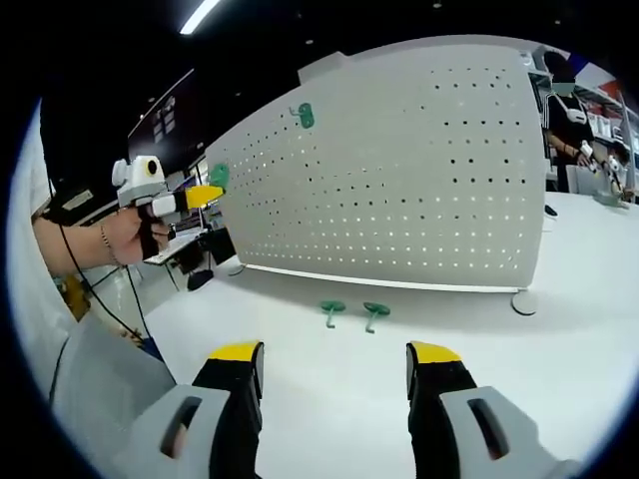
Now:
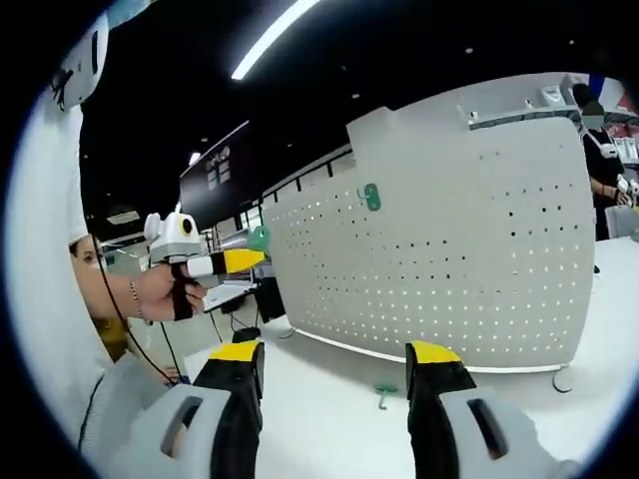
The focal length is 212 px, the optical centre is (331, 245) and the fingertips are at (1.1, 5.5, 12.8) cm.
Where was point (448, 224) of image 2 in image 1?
[386, 148]
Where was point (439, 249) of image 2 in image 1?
[379, 176]
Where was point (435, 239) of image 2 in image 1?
[374, 166]
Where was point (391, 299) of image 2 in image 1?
[334, 228]
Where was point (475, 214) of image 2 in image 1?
[413, 139]
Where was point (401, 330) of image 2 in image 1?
[346, 259]
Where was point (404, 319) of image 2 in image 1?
[347, 248]
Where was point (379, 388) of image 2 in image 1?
[325, 307]
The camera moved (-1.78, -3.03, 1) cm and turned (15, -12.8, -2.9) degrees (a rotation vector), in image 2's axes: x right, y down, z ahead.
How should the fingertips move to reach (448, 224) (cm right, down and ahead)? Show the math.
Match in image 1: (386, 148)
Lens distortion: too large to triangulate
Depth by eye ≈ 25.9 cm
Right of the camera ≈ 16.2 cm
Down from the camera ≈ -3.0 cm
Offset = (right, down, depth) - fingertips = (16.2, -3.0, 25.9) - (1.1, 5.5, 12.8) = (15.1, -8.5, 13.1) cm
Between the fingers? no
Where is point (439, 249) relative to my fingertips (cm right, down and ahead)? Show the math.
Match in image 1: (379, 176)
Lens distortion: too large to triangulate
Depth by eye ≈ 27.6 cm
Right of the camera ≈ 15.6 cm
Down from the camera ≈ 0.6 cm
Offset = (right, down, depth) - fingertips = (15.6, 0.6, 27.6) - (1.1, 5.5, 12.8) = (14.5, -4.9, 14.8) cm
Between the fingers? no
